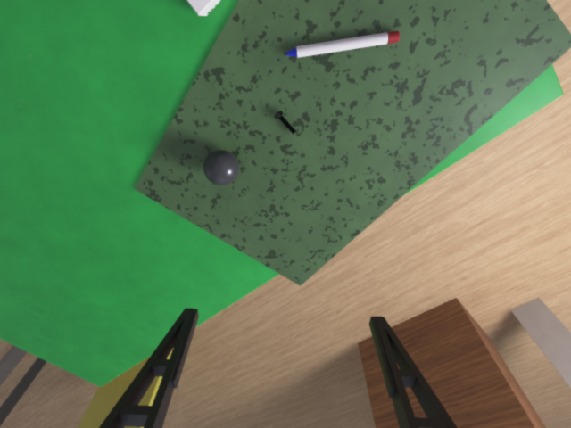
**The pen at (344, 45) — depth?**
30.2 cm

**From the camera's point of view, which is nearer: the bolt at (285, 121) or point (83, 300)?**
the bolt at (285, 121)

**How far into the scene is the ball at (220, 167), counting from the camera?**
34.1 cm

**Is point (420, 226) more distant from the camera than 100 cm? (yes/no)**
yes

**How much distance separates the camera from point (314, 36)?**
30.7 cm

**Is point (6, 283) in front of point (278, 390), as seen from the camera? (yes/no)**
yes

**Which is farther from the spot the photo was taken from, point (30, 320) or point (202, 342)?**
point (202, 342)

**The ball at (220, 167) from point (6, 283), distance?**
47.2 cm

